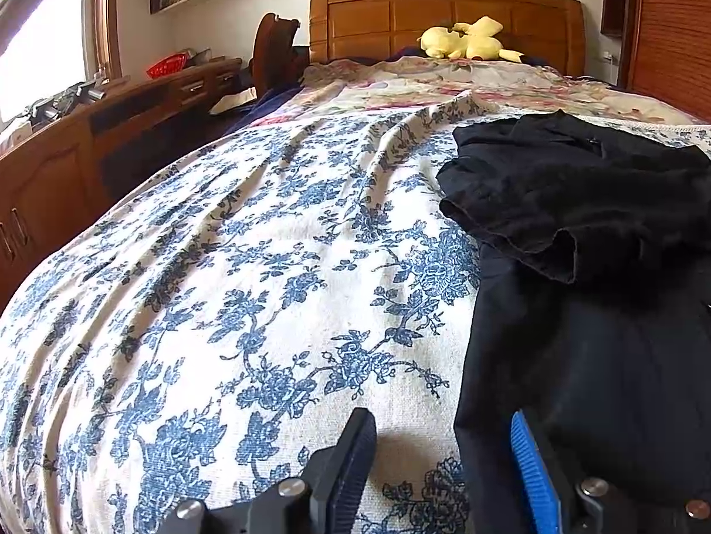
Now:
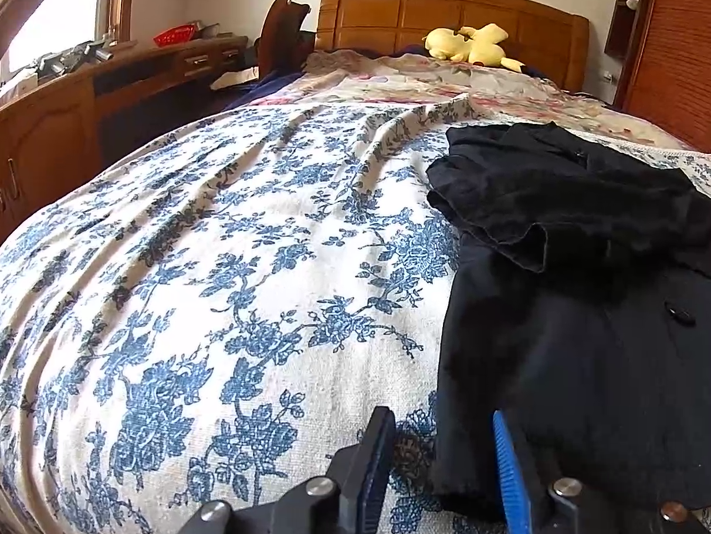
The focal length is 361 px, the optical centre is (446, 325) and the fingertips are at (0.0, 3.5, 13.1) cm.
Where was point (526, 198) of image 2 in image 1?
[547, 197]
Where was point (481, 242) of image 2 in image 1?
[503, 254]
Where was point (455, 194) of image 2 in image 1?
[472, 201]
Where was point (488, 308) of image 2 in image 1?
[515, 329]
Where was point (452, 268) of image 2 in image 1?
[473, 285]
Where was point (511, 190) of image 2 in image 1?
[530, 190]
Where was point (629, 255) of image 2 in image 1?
[660, 251]
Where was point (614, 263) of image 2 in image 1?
[646, 263]
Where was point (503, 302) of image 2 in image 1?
[530, 322]
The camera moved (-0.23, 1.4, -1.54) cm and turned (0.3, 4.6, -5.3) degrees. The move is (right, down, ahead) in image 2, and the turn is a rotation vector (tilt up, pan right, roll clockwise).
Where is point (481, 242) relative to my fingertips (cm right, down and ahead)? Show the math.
Match in image 1: (503, 254)
Lens distortion: small
With the camera's turn undone = (503, 254) rotated by (-0.3, -4.6, 5.3) degrees = (480, 261)
Parallax in y = 261 - 242 = 19 px
Pixels from centre = 261 - 325 = -64 px
Depth = (focal length * move down - pixels from centre * move ahead) / parallax = (361 * 1.4 - (-64) * (-1.54)) / 19 = (505.4 - 98.56) / 19 = 406.84 / 19 = 21.4 cm
Right of the camera = (x - centre x) * depth / focal length = (481 - 446) * 21.4 / 361 = 2.1 cm
Down from the camera = (y - centre y) * depth / focal length = (242 - 325) * 21.4 / 361 = -4.9 cm
Offset = (right, down, depth) - fingertips = (2.1, -4.9, 21.4) - (0.0, 3.5, 13.1) = (2.1, -8.4, 8.3) cm
Would the fingertips close on that exact spot? no
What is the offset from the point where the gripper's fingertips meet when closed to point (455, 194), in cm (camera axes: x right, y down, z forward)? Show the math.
Match in image 1: (472, 201)
Lens distortion: too large to triangulate
Estimated depth ~ 26.5 cm
Right of the camera ~ 0.7 cm
Down from the camera ~ -10.1 cm
Offset = (right, down, depth) - fingertips = (0.7, -10.1, 26.5) - (0.0, 3.5, 13.1) = (0.7, -13.6, 13.4) cm
Would the fingertips close on that exact spot? no
